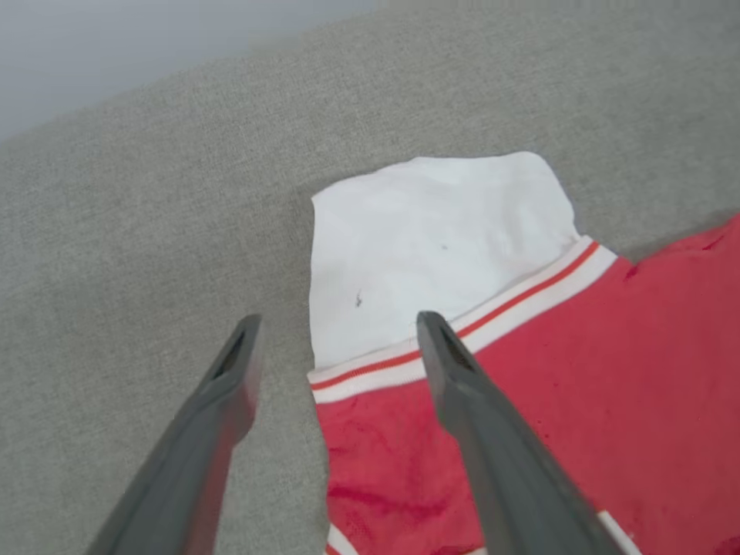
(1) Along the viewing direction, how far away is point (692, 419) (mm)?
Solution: I'd say 179 millimeters.
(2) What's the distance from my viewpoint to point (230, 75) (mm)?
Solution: It's roughly 221 millimeters from the lens.
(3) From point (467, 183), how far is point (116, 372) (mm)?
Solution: Approximately 209 millimeters.
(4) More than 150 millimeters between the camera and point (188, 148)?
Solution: Yep
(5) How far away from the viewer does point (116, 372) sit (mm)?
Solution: Point (116, 372) sits about 191 millimeters away.
